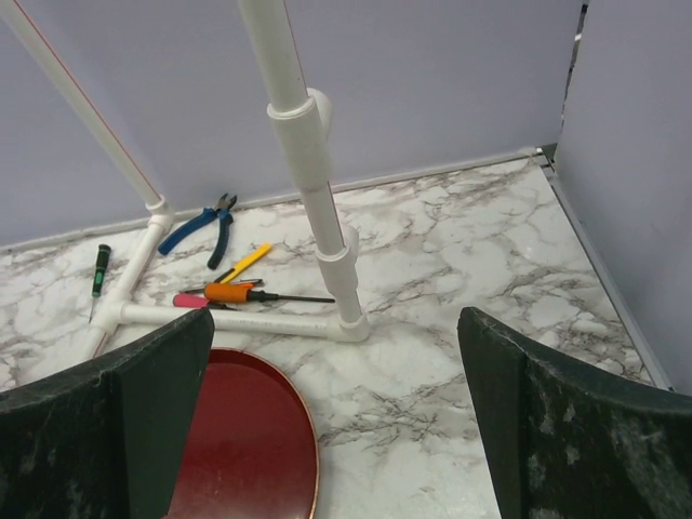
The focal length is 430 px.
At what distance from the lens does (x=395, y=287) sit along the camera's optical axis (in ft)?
1.87

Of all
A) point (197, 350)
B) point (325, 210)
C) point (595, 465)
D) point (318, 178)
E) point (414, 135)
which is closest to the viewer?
point (595, 465)

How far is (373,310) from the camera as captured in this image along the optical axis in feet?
1.81

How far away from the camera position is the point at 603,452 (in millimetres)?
64

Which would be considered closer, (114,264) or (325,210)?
(325,210)

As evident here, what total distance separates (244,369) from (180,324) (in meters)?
0.43

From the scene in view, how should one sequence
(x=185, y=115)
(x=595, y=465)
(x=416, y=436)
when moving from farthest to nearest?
1. (x=185, y=115)
2. (x=416, y=436)
3. (x=595, y=465)

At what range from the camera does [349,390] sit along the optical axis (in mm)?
494

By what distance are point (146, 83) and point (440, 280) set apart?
481 millimetres

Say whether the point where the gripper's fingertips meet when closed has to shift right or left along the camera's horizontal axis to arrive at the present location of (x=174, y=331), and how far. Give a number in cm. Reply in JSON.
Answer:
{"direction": "left", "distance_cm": 4.4}

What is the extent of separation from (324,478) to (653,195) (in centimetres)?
46.7

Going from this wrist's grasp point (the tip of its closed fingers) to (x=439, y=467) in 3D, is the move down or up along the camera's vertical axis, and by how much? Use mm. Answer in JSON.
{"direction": "down", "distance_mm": 189}

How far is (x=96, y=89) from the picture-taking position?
1.893 ft

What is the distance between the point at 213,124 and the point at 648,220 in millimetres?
582

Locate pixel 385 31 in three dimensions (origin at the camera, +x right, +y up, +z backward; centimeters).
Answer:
(4.6, 29.6, -54.1)

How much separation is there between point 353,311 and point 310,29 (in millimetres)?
358

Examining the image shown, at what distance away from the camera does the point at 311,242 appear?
0.65m

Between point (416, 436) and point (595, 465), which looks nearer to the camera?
point (595, 465)

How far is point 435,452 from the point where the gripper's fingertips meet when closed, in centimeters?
35.1

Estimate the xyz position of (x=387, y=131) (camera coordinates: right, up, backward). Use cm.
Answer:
(5.9, 20.2, -65.3)

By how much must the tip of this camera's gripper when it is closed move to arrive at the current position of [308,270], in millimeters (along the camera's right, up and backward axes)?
(-53, 7, -464)

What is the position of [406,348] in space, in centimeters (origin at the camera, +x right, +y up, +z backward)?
(6.8, -10.4, -51.2)

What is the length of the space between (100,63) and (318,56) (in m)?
0.29

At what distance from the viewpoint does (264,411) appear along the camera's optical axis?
19.41 inches

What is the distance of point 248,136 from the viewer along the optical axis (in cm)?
64.6

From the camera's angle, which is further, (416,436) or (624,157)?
(624,157)

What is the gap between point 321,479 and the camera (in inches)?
17.37
